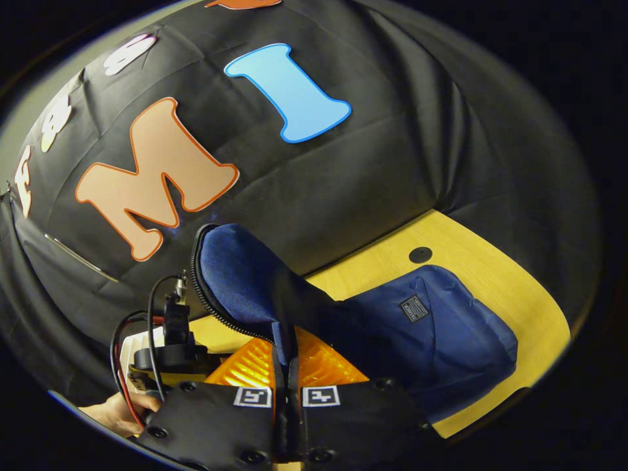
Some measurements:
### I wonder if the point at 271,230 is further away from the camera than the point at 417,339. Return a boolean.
True

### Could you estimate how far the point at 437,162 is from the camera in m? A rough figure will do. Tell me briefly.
Estimated at 0.42 metres.

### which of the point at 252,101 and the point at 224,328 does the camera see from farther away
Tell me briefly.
It's the point at 224,328.

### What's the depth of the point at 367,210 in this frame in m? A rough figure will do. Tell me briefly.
The camera is 0.45 metres from the point at 367,210.

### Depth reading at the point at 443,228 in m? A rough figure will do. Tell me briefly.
It's 0.42 metres away.

